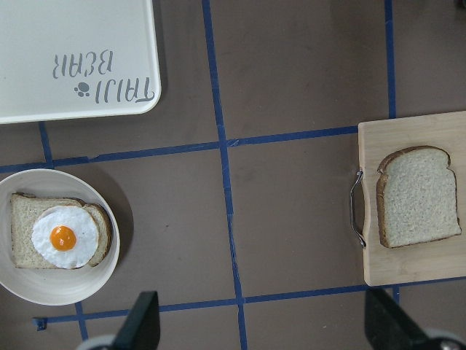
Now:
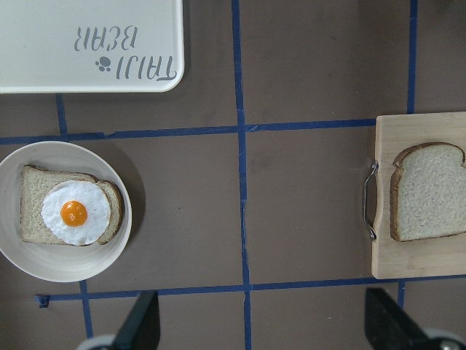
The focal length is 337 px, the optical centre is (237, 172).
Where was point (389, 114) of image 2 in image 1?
[370, 120]
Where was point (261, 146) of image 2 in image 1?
[243, 160]
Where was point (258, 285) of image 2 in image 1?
[251, 298]
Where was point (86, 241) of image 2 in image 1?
[77, 264]
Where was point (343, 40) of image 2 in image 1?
[318, 49]
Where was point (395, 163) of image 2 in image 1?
[379, 170]
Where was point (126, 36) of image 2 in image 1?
[102, 61]
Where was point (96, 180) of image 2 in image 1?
[82, 204]
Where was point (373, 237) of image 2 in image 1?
[363, 244]
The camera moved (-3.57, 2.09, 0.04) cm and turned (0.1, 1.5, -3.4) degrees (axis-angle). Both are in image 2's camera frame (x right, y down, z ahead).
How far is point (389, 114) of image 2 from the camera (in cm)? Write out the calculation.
In image 1: (370, 120)
Lens distortion: small
With the camera's turn undone = (370, 120) rotated by (-0.1, -1.5, 3.4) degrees = (363, 129)
Parallax in x = 363 - 389 = -26 px
Pixels from centre = 363 - 237 = 126 px
Depth = (focal length * move right - pixels from centre * move ahead) / parallax = (337 * (-3.57) - 126 * 0.04) / (-26) = (-1203.09 - 5.04) / (-26) = -1208.13 / (-26) = 46.5 cm
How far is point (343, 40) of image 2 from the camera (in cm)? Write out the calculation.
In image 1: (318, 49)
Lens distortion: small
With the camera's turn undone = (318, 49) rotated by (-0.1, -1.5, 3.4) degrees = (316, 55)
Parallax in x = 316 - 343 = -27 px
Pixels from centre = 316 - 237 = 79 px
Depth = (focal length * move right - pixels from centre * move ahead) / parallax = (337 * (-3.57) - 79 * 0.04) / (-27) = (-1203.09 - 3.16) / (-27) = -1206.25 / (-27) = 44.7 cm
